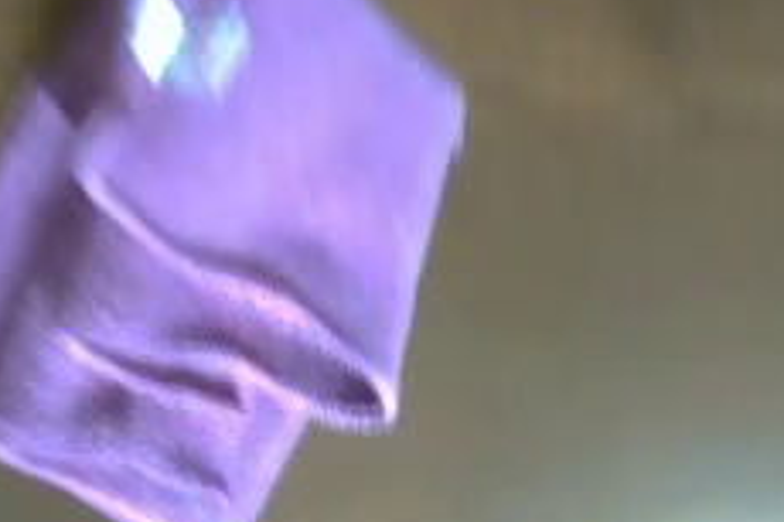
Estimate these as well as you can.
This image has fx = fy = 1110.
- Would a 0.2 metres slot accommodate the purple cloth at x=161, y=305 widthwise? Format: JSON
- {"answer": true}
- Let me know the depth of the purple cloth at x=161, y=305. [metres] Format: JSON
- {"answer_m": 0.282}
